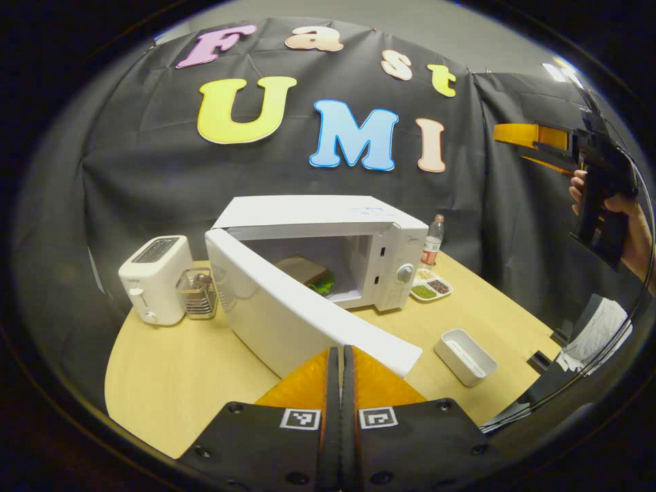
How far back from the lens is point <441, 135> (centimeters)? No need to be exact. approx. 83 cm
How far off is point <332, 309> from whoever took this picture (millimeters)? approx. 177 mm
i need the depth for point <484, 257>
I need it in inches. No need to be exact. approx. 39 in
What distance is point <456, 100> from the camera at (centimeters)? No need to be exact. approx. 77 cm
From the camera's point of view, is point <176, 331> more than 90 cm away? no
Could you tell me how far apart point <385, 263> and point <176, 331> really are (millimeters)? approx. 530 mm
